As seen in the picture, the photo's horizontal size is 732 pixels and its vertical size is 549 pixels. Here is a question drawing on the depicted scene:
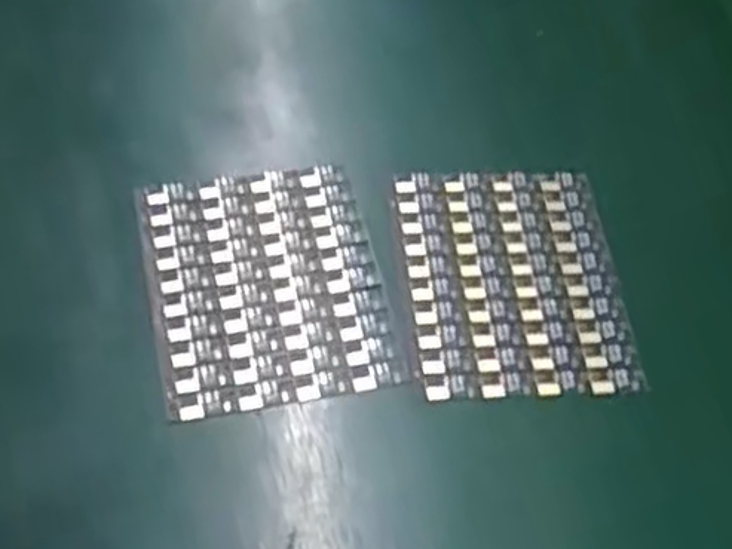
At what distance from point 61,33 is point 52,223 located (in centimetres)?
9.9

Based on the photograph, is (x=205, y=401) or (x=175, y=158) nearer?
(x=205, y=401)

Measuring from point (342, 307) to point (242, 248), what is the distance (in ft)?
0.145

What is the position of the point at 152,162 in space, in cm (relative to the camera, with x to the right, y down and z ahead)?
(-8.2, -4.3, 37.3)

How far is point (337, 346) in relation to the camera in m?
0.342

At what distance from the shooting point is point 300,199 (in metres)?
0.376

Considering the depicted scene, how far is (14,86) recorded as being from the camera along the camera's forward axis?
1.272 feet

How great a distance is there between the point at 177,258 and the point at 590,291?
15.4 cm

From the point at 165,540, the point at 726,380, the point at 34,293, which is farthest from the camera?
the point at 726,380

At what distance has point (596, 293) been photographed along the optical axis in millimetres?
368

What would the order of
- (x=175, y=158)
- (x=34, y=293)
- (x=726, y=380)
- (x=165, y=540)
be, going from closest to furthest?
1. (x=165, y=540)
2. (x=34, y=293)
3. (x=175, y=158)
4. (x=726, y=380)

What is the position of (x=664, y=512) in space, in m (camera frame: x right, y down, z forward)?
(0.151, 0.121, 0.496)

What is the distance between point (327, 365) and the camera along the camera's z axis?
13.32 inches

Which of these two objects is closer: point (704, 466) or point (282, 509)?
point (282, 509)

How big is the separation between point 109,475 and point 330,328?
0.090m

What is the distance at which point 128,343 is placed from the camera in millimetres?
332

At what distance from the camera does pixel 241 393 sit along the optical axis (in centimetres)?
32.9

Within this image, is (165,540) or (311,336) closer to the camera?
(165,540)

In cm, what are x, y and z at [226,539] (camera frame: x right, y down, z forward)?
(-4.4, 8.3, 30.2)

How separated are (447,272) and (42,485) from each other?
0.161 metres

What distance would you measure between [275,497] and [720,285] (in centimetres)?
27.2

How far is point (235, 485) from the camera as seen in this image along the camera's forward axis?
1.025ft

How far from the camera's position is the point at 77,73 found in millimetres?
395
